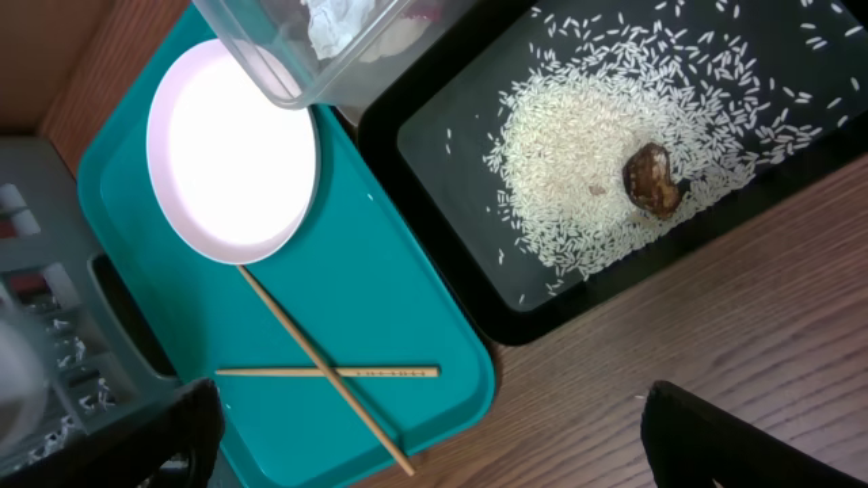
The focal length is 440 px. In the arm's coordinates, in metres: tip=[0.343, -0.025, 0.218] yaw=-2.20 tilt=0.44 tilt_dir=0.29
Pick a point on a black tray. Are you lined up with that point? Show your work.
Black tray: pixel (513, 326)
Where the gripper would land: (546, 243)
Error right in the image ≈ -0.019 m
Error up in the image ≈ -0.059 m
Image right, in the arm's axes = (cos(yaw), sin(yaw)) = (cos(-2.20), sin(-2.20)) = (-0.589, -0.808)
Image up, in the arm's axes = (-sin(yaw), cos(yaw)) = (0.808, -0.589)
Move = error right × image right + error up × image up = -0.019 × (-0.589, -0.808) + (-0.059) × (0.808, -0.589) = (-0.036, 0.050) m
Target = tip + move = (0.343, -0.025) + (-0.036, 0.050) = (0.307, 0.025) m
Distance to move = √((-0.036)² + 0.050²) = 0.062 m
Lined up (within 0.02 m)? 0.062 ≥ 0.02, so no
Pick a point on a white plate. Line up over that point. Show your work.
White plate: pixel (233, 161)
Where the gripper would land: (546, 243)
Error right in the image ≈ -0.270 m
Error up in the image ≈ 0.055 m
Image right, in the arm's axes = (cos(yaw), sin(yaw)) = (cos(-2.20), sin(-2.20)) = (-0.589, -0.808)
Image up, in the arm's axes = (-sin(yaw), cos(yaw)) = (0.808, -0.589)
Move = error right × image right + error up × image up = -0.270 × (-0.589, -0.808) + 0.055 × (0.808, -0.589) = (0.203, 0.186) m
Target = tip + move = (0.343, -0.025) + (0.203, 0.186) = (0.546, 0.161) m
Distance to move = √(0.203² + 0.186²) = 0.275 m
Already lined up (within 0.02 m)? 0.275 ≥ 0.02, so no
